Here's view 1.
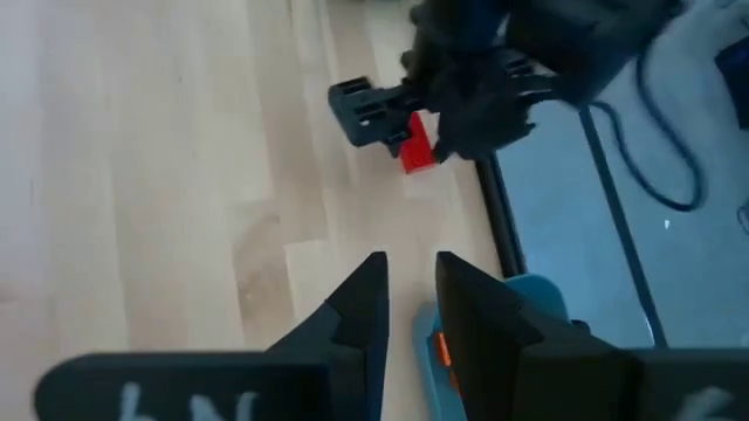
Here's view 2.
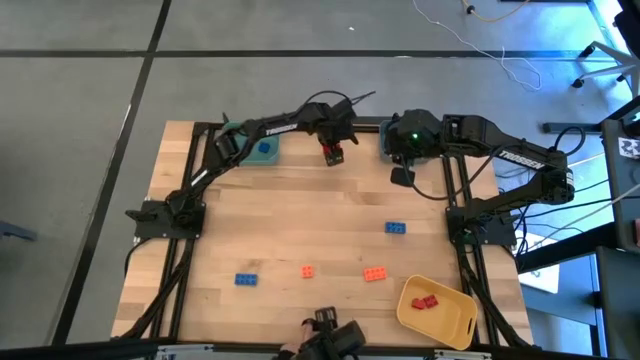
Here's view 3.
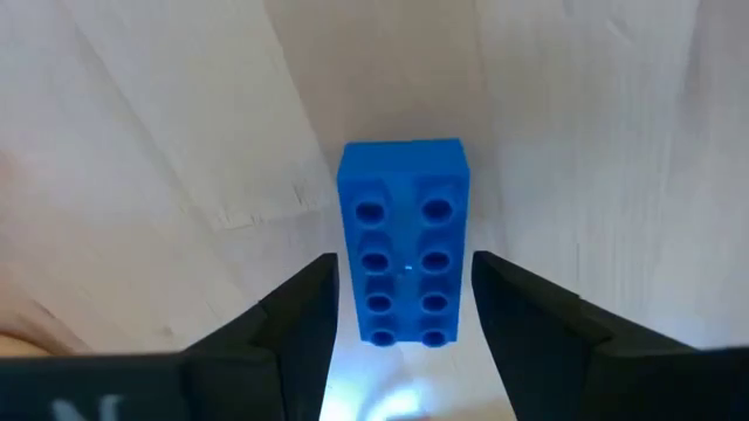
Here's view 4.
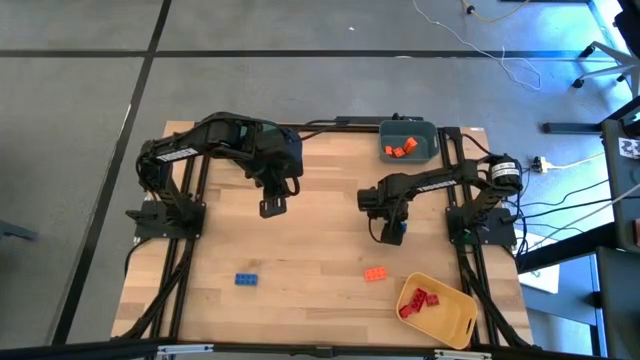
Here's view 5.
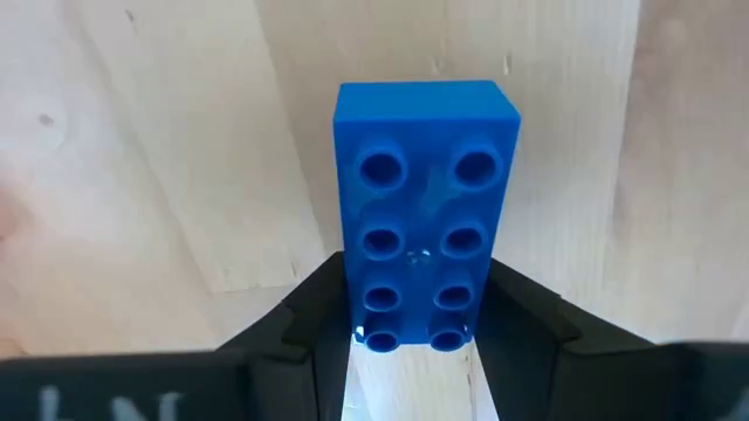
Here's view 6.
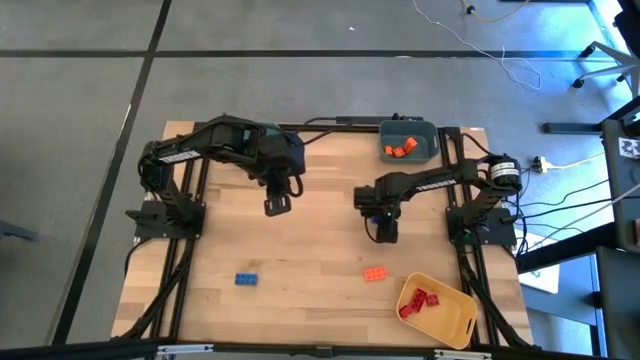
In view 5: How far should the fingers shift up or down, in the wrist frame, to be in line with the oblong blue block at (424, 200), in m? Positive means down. -0.032
